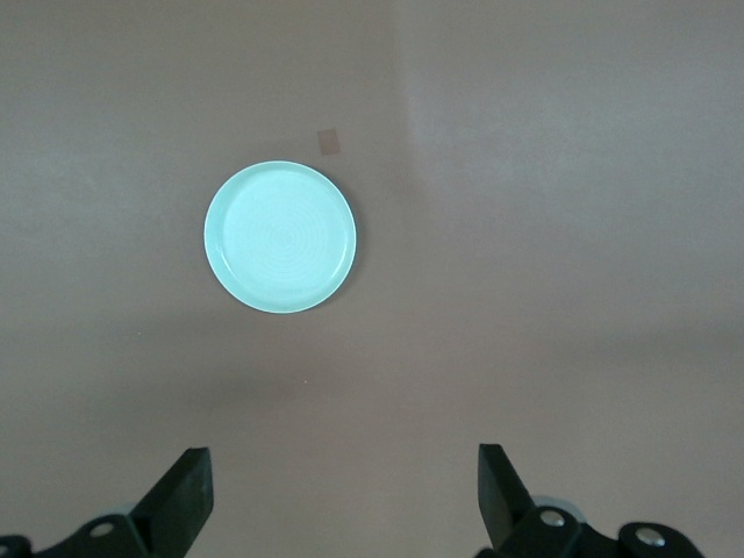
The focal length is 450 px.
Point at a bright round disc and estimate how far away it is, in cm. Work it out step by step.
Pixel: (280, 231)
Edge pixels: (205, 237), (355, 237)
Size in pixels = 355 - 205 = 150 px
True size ≈ 18.5 cm
Distance from the camera = focal length * true size / size in pixels = 450 * 18.5 / 150 = 55.5 cm
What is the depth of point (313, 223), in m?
0.560
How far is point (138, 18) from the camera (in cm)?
52.0
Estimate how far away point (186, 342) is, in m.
0.583
